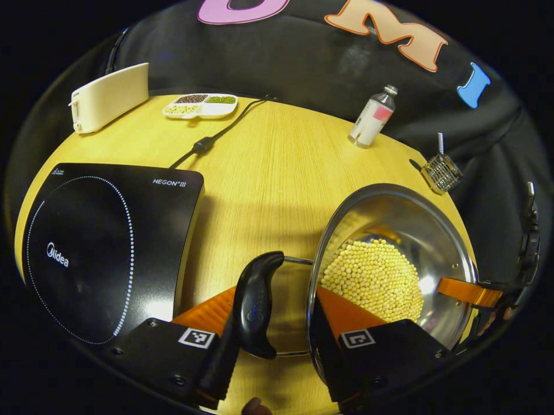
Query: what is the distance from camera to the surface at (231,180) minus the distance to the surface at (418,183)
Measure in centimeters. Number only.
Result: -13.2
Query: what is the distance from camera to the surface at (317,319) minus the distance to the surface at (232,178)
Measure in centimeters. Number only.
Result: -14.3
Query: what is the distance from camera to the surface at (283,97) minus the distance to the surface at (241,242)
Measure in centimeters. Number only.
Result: 25.5
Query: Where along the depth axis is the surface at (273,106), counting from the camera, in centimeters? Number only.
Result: 40.7
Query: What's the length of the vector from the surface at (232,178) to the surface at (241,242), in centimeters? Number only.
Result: 9.9
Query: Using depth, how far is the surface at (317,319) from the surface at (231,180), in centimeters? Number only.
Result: 19.9
